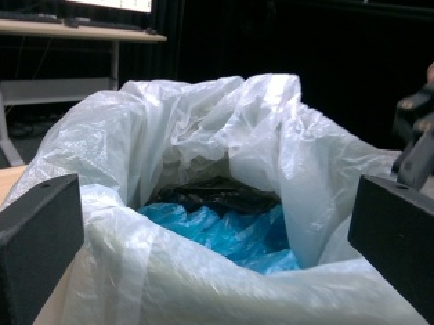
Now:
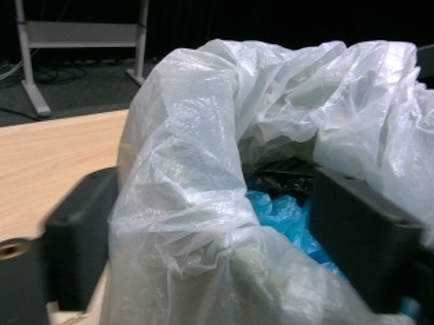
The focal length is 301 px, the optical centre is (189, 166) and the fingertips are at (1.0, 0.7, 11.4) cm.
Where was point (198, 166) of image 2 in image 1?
[78, 170]
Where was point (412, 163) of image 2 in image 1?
[297, 167]
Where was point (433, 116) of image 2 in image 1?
[312, 129]
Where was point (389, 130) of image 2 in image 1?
[280, 143]
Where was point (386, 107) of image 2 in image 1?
[271, 123]
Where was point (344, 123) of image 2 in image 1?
[244, 140]
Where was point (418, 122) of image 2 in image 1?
[301, 134]
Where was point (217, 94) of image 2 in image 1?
[109, 119]
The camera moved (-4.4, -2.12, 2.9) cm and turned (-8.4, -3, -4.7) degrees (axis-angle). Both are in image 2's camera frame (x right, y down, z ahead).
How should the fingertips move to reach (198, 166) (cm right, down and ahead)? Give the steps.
In image 1: (78, 170)
Lens distortion: small
With the camera's turn undone = (78, 170) rotated by (8.4, 3, 4.7) degrees = (96, 118)
Parallax in x = 96 − 198 = -102 px
Pixels from centre = 96 − 189 = -93 px
Depth = (focal length × move right − pixels from centre × move ahead) / parallax = (301 × (-4.4) − (-93) × 2.9) / (-102) = (-1324.4 − (-269.7)) / (-102) = -1054.7 / (-102) = 10.3 cm
Right of the camera = (x − centre x) × depth / focal length = (198 − 189) × 10.3 / 301 = 0.3 cm
Down from the camera = (y − centre y) × depth / focal length = (166 − 166) × 10.3 / 301 = 0.0 cm
From the fingertips = (right, down, depth) − fingertips = (0.3, 0.0, 10.3) − (1.0, 0.7, 11.4) = (-0.7, -0.7, -1.1) cm
If I closed now, would that point be between the fingertips? maybe
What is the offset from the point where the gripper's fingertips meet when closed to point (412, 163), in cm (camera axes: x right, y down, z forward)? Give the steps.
In image 1: (297, 167)
Lens distortion: small
With the camera's turn undone = (297, 167) rotated by (8.4, 3, 4.7) degrees = (318, 132)
Parallax in x = 318 − 412 = -94 px
Pixels from centre = 318 − 189 = 129 px
Depth = (focal length × move right − pixels from centre × move ahead) / parallax = (301 × (-4.4) − 129 × 2.9) / (-94) = (-1324.4 − 374.1) / (-94) = -1698.5 / (-94) = 18.1 cm
Right of the camera ≈ 13.6 cm
Down from the camera ≈ -0.1 cm
From the fingertips = (right, down, depth) − fingertips = (13.6, -0.1, 18.1) − (1.0, 0.7, 11.4) = (12.6, -0.8, 6.7) cm
If I closed now, would that point be between the fingertips? no
